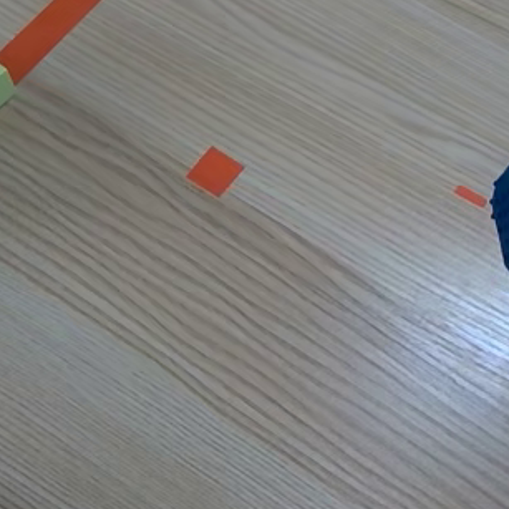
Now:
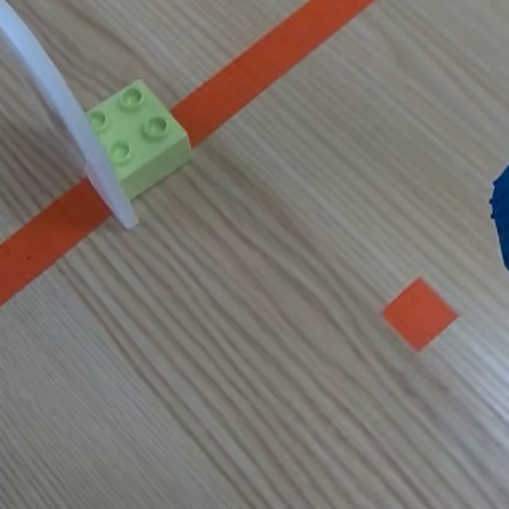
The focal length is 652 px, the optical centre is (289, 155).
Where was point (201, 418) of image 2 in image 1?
[58, 279]
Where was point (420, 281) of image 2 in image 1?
[212, 148]
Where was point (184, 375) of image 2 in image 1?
[39, 252]
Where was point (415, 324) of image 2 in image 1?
[213, 178]
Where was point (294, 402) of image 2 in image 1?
[130, 251]
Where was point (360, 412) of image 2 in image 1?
[182, 247]
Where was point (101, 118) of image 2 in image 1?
out of view
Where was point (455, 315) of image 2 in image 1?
[242, 167]
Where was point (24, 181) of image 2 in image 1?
out of view
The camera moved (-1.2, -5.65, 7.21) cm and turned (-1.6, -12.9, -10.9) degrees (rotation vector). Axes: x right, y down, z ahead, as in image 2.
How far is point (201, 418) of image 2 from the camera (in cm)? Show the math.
Same point in image 1: (58, 279)
Lens distortion: small
With the camera's turn undone = (58, 279) rotated by (1.6, 12.9, 10.9) degrees = (197, 224)
Disparity in y = 224 − 418 = -194 px
Pixels from centre = 224 − 155 = 69 px
Depth = (focal length × move down − pixels from centre × move ahead) / disparity = (652 × (-5.65) − 69 × 7.21) / (-194) = (-3683.8 − 497.49) / (-194) = -4181.29 / (-194) = 21.6 cm
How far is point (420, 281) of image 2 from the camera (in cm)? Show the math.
Same point in image 1: (212, 148)
Lens distortion: small
With the camera's turn undone = (212, 148) rotated by (1.6, 12.9, 10.9) degrees = (363, 129)
Disparity in y = 129 − 281 = -152 px
Pixels from centre = 129 − 155 = -26 px
Depth = (focal length × move down − pixels from centre × move ahead) / disparity = (652 × (-5.65) − (-26) × 7.21) / (-152) = (-3683.8 − (-187.46)) / (-152) = -3496.34 / (-152) = 23.0 cm
